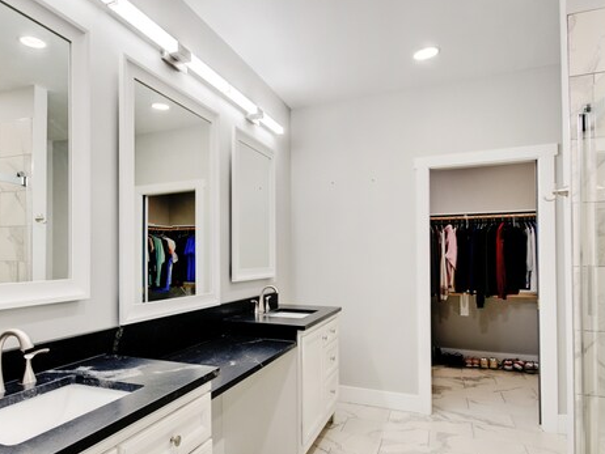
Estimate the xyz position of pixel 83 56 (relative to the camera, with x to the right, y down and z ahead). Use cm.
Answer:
(-88, -67, 158)

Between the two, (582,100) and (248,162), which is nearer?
(582,100)

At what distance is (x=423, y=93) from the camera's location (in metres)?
3.60

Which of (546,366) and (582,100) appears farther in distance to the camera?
(546,366)

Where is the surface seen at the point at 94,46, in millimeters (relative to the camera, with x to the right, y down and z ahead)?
(-867, -747, 1653)

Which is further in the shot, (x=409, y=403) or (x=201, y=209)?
(x=409, y=403)

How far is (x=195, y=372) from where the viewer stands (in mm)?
1364

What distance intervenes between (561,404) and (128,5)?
12.1ft

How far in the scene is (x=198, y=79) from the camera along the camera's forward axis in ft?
7.87

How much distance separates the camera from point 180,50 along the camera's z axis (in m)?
2.06

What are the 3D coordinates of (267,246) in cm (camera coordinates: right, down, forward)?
(-29, 17, 325)

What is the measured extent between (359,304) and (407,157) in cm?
133

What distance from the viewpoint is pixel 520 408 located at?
3.53 m

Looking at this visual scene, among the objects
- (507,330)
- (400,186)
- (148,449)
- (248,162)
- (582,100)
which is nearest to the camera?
(148,449)

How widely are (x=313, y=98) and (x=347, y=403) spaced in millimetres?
2760

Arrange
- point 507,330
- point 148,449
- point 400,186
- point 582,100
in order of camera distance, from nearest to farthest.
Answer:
point 148,449 → point 582,100 → point 400,186 → point 507,330

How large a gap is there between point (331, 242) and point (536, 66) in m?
2.04

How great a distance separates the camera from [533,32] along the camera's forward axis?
284 centimetres

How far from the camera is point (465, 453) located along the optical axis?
2698 mm

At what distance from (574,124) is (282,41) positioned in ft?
5.77

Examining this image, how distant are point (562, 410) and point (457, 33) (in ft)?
8.98

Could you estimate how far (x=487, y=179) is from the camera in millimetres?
4907

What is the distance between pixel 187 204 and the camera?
7.44 ft
